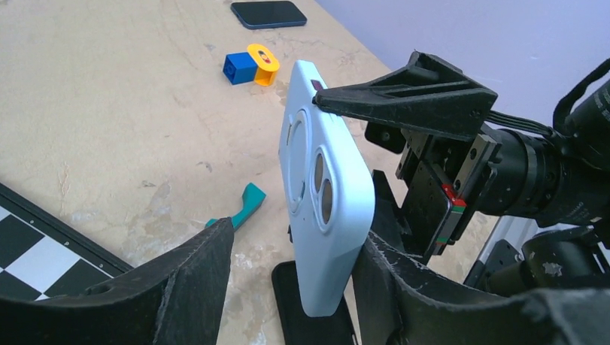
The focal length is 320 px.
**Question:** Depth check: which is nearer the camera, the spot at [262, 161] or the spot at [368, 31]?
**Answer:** the spot at [262, 161]

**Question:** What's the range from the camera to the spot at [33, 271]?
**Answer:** around 26.0 cm

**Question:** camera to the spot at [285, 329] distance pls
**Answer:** around 32.2 cm

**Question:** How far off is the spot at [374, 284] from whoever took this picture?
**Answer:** around 9.2 cm

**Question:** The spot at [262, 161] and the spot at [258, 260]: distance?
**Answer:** around 13.6 cm

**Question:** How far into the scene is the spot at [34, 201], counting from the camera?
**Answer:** around 30.7 cm

